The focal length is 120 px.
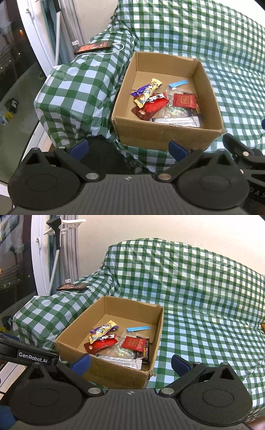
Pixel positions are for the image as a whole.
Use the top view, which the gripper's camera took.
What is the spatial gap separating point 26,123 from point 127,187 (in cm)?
110.6

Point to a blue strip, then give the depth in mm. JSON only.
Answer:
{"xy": [178, 82], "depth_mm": 465}

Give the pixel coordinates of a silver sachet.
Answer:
(175,121)

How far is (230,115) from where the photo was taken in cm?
38.1

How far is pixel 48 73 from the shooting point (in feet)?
2.94

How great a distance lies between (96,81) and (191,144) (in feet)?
1.02

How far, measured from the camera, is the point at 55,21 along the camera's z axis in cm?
52.3

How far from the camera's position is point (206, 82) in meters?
0.36

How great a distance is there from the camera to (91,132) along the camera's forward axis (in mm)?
301

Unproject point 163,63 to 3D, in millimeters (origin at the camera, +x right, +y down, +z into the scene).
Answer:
(144, -195, 478)

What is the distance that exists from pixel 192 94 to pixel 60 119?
0.41 meters

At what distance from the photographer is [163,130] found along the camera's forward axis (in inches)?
10.42

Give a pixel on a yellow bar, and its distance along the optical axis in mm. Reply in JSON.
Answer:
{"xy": [149, 92], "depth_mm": 401}

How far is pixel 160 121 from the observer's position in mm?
365

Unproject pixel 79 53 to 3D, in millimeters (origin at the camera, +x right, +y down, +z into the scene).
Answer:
(-196, -223, 424)

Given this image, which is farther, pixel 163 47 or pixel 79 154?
pixel 163 47

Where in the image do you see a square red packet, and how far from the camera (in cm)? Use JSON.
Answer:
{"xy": [184, 100], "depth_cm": 37.6}

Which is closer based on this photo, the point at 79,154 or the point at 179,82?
the point at 79,154

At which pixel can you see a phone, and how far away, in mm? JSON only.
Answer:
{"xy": [92, 47], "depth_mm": 434}

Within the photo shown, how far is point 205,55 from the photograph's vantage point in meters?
0.62

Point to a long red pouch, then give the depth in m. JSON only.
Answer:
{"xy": [150, 107], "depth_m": 0.385}

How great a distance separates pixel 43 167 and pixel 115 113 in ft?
0.77

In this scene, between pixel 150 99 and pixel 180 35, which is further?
pixel 180 35
